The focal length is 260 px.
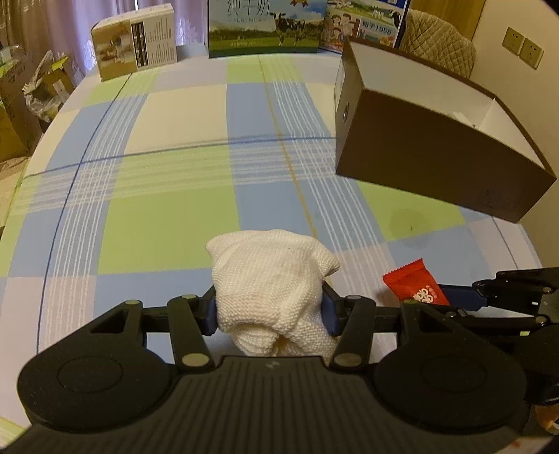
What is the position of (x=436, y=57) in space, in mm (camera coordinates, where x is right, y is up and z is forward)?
(544, 551, 611)

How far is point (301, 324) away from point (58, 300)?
237mm

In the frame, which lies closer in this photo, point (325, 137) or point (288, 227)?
point (288, 227)

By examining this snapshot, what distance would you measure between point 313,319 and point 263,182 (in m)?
0.20

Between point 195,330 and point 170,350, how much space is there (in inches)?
5.25

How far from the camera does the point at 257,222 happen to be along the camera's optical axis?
0.26 metres

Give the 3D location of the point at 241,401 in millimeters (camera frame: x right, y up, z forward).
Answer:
(-7, -39, 47)

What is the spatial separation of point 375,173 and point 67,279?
1.180 ft

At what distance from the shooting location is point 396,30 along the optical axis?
462 mm

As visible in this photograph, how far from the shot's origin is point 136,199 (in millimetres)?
262

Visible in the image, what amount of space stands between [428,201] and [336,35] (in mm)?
518

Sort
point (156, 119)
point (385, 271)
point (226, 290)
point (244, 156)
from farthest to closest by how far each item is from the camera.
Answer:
1. point (156, 119)
2. point (244, 156)
3. point (385, 271)
4. point (226, 290)

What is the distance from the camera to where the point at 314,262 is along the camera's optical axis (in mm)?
141

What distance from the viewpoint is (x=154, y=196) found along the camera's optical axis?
0.873 ft

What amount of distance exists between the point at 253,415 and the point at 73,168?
1.256ft

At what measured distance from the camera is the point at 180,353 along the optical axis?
0.06 metres

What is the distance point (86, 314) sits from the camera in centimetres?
18.3

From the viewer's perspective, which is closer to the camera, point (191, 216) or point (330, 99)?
point (191, 216)

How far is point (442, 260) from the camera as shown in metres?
0.25

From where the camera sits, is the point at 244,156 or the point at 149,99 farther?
the point at 149,99

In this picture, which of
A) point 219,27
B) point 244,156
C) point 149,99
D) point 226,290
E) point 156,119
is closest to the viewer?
point 226,290

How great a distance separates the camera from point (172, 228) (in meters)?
0.24

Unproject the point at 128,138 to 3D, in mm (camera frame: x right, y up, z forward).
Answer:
(-208, 122, 320)
